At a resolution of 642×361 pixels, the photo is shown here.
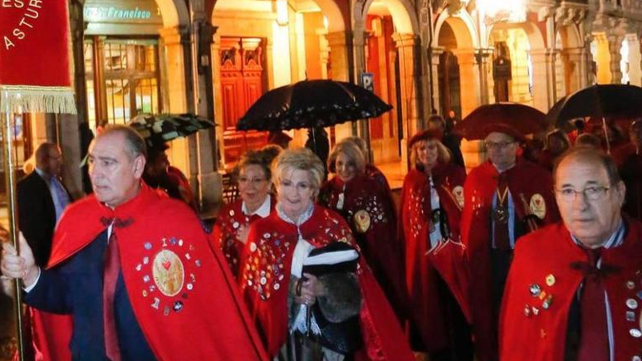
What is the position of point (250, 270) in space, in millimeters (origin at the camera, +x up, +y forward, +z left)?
(-521, 5200, 406)

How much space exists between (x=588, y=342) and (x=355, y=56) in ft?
62.5

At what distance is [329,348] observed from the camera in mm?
4897

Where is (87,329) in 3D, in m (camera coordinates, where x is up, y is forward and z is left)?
(-0.65, 3.94, 1.02)

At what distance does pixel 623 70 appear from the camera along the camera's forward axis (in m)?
40.2

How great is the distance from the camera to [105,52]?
19.5 meters

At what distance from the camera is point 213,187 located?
18676mm

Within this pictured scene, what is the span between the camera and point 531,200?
22.9 ft

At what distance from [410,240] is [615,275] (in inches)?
171

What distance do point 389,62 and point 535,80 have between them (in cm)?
608

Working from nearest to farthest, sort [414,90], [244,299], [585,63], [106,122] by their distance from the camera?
[244,299], [106,122], [414,90], [585,63]

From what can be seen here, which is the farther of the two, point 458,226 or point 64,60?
point 458,226

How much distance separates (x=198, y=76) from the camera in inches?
722

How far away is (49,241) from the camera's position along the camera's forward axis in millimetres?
8276

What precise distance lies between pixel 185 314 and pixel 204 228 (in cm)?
42

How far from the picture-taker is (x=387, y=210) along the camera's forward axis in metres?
8.01

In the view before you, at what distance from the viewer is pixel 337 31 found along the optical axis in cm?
2231

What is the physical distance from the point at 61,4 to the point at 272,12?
20.4 meters

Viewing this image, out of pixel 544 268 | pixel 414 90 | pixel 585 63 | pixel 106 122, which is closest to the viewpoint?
pixel 544 268

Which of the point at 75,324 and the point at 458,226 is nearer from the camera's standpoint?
the point at 75,324

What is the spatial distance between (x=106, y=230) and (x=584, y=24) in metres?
31.4

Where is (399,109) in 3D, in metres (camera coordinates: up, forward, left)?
(2.14, 27.17, -2.37)

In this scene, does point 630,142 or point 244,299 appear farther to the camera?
point 630,142
